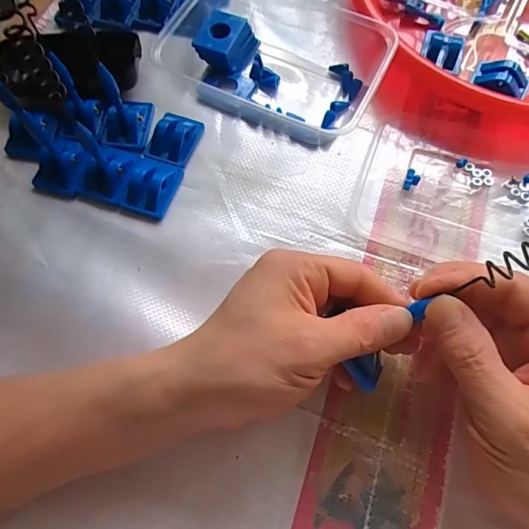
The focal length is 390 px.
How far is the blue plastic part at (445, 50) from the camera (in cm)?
32.2
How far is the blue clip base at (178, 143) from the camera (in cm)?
30.6
